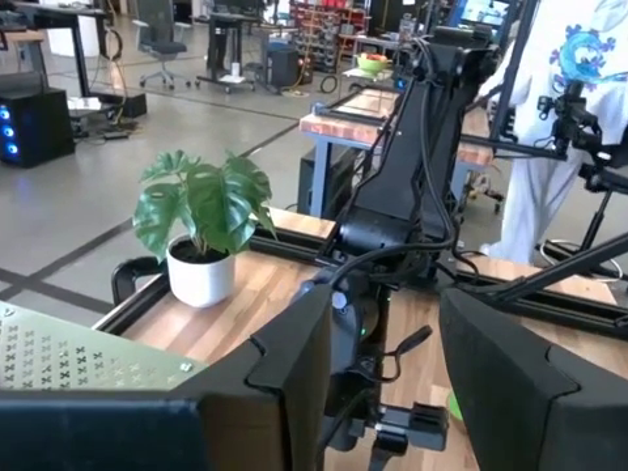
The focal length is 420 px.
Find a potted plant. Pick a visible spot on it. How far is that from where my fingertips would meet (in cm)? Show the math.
Where the fingertips would meet: pixel (387, 313), depth ≈ 11.0 cm
Potted plant: pixel (207, 196), depth ≈ 50.4 cm
Forward = object depth - fingertip depth = 50.4 - 11.0 = 39.4 cm
Right of the fingertips ≈ -17.8 cm
Down from the fingertips ≈ -6.9 cm
Distance = √(forward² + right² + down²) = √(39.4² + (-17.8)² + (-6.9)²) = 43.8 cm
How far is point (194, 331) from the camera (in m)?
0.577
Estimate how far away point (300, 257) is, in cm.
76.6
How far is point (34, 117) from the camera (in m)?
3.034
